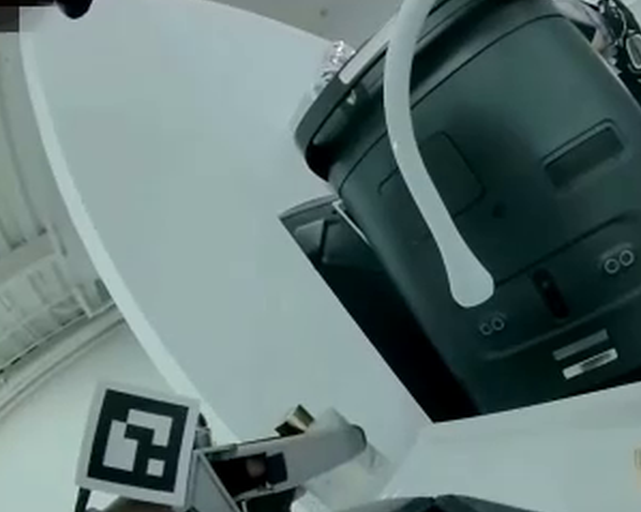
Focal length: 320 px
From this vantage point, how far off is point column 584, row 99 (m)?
0.355
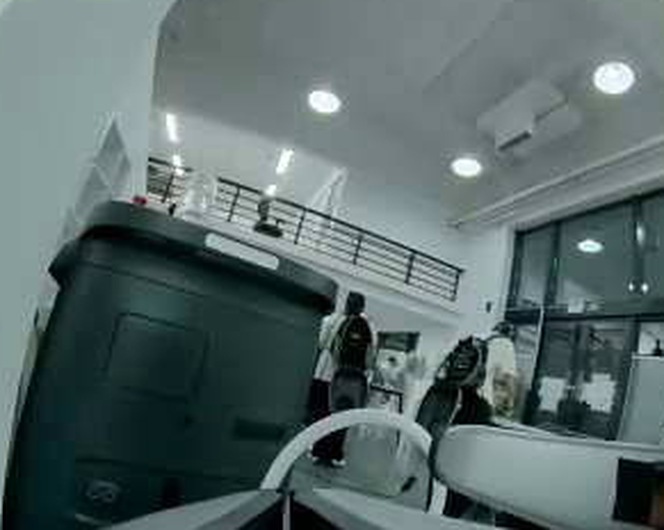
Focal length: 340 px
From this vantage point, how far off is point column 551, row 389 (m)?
5.174
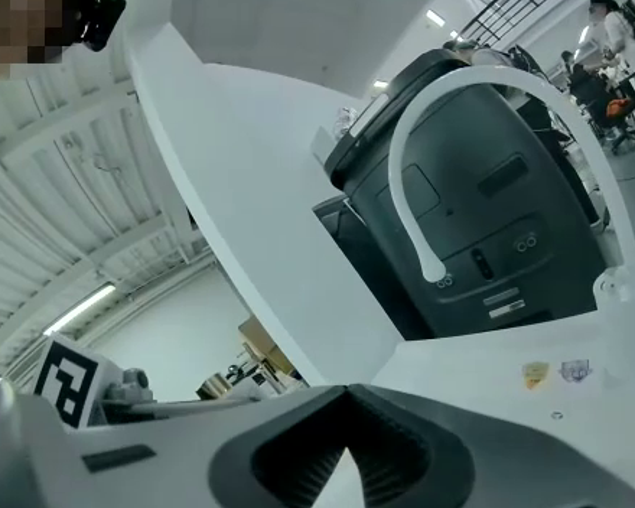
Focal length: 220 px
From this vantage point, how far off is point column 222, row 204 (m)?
0.503
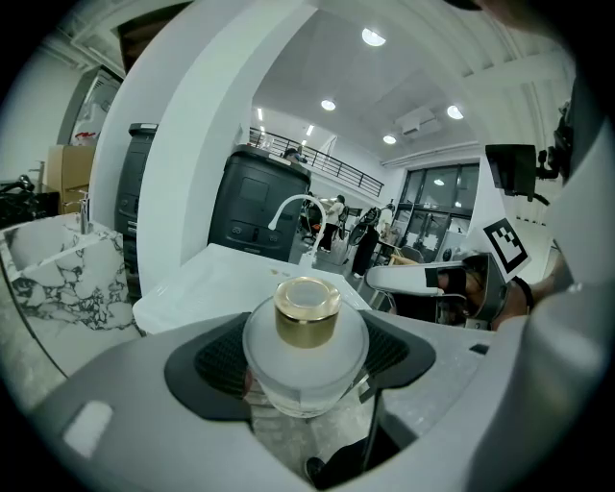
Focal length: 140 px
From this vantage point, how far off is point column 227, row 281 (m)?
0.445
